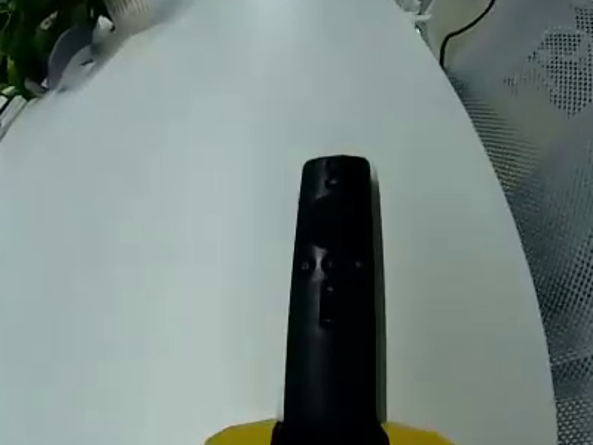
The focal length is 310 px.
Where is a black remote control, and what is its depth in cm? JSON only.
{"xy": [329, 423], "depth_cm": 10.5}
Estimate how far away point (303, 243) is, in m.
0.138
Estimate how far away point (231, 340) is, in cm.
14.0
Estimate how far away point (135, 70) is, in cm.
26.0
